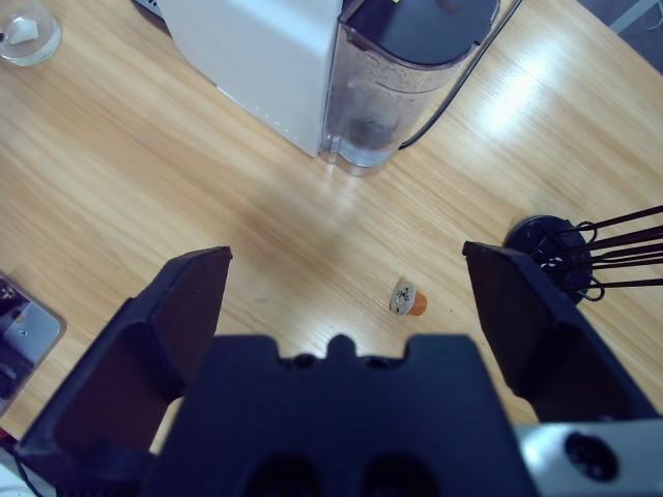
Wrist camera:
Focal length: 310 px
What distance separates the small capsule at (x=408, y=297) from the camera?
~32.2 centimetres
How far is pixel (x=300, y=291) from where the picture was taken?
~31.2 centimetres
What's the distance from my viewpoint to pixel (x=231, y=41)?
~23.2 centimetres
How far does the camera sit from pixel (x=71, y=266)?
~28.4 centimetres
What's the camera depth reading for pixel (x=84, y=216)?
~29.1 centimetres
